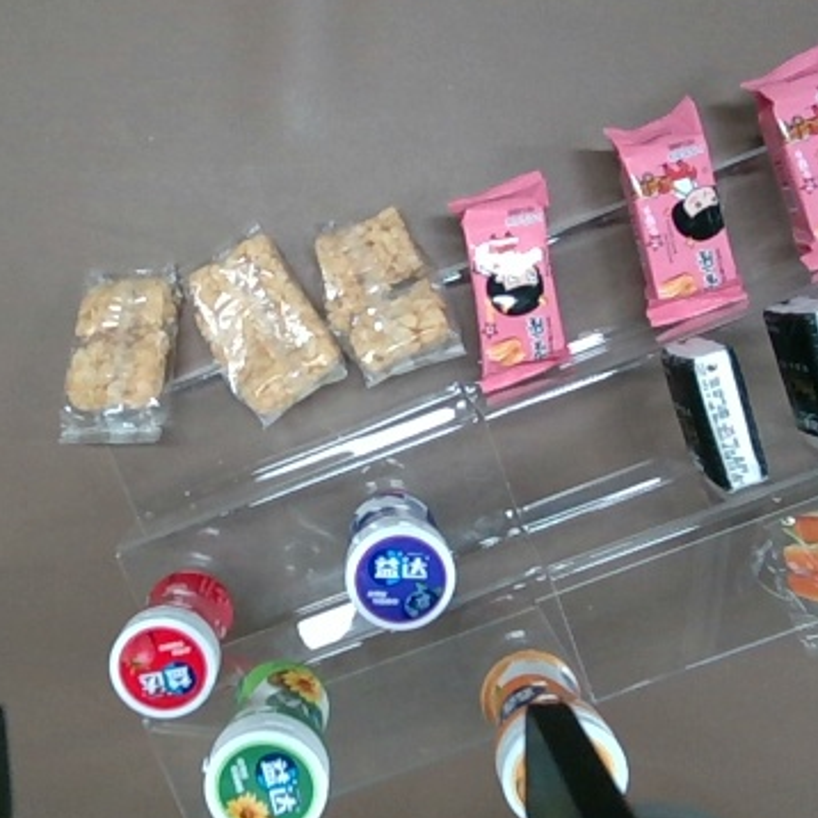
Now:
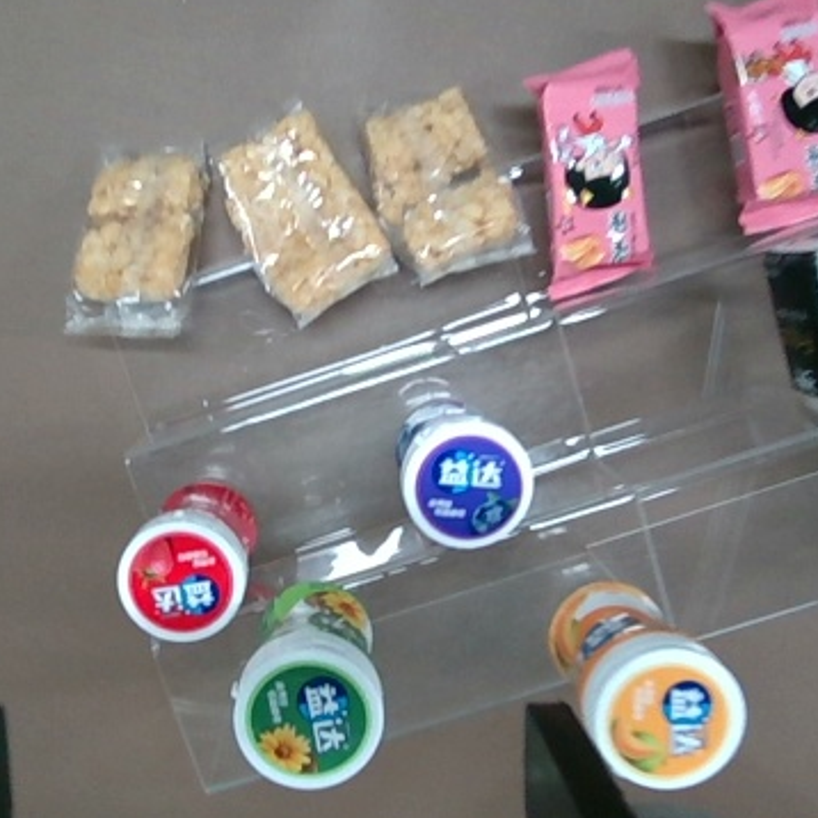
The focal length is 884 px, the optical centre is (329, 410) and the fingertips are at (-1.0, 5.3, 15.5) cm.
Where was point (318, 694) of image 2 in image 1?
[272, 767]
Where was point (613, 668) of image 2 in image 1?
[517, 735]
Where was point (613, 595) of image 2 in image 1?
[531, 663]
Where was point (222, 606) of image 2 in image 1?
[199, 687]
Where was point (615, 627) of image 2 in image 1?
[525, 696]
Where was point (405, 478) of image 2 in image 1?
[347, 572]
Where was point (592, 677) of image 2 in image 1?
[502, 742]
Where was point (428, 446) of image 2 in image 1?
[364, 546]
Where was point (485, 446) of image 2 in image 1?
[412, 545]
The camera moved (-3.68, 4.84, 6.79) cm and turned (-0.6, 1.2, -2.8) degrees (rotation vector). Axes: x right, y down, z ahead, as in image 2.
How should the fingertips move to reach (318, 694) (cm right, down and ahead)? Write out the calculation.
Match in image 1: (272, 767)
Lens distortion: small
With the camera's turn undone = (272, 767) rotated by (0.6, -1.2, 2.8) degrees = (237, 753)
Shift in x = 237 - 318 = -81 px
Pixels from centre = 237 - 329 = -92 px
Depth = (focal length * move right - pixels from centre * move ahead) / shift = (884 * (-3.68) - (-92) * 6.79) / (-81) = (-3253.12 - (-624.68)) / (-81) = -2628.44 / (-81) = 32.4 cm
Right of the camera = (x - centre x) * depth / focal length = (318 - 329) * 32.4 / 884 = -0.4 cm
Down from the camera = (y - centre y) * depth / focal length = (694 - 410) * 32.4 / 884 = 10.4 cm
From the fingertips = (right, down, depth) - fingertips = (-0.4, 10.4, 32.4) - (-1.0, 5.3, 15.5) = (0.6, 5.1, 16.9) cm
If I closed now, would that point be between the fingertips? no
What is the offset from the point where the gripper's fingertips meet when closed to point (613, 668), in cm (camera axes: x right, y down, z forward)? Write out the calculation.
Match in image 1: (517, 735)
Lens distortion: small
With the camera's turn undone = (517, 735) rotated by (0.6, -1.2, 2.8) degrees = (481, 732)
Shift in x = 481 - 613 = -132 px
Pixels from centre = 481 - 329 = 152 px
Depth = (focal length * move right - pixels from centre * move ahead) / shift = (884 * (-3.68) - 152 * 6.79) / (-132) = (-3253.12 - 1032.08) / (-132) = -4285.2 / (-132) = 32.5 cm
Right of the camera = (x - centre x) * depth / focal length = (613 - 329) * 32.5 / 884 = 10.4 cm
Down from the camera = (y - centre y) * depth / focal length = (668 - 410) * 32.5 / 884 = 9.5 cm
From the fingertips = (right, down, depth) - fingertips = (10.4, 9.5, 32.5) - (-1.0, 5.3, 15.5) = (11.4, 4.2, 17.0) cm
If I closed now, would that point be between the fingertips? no
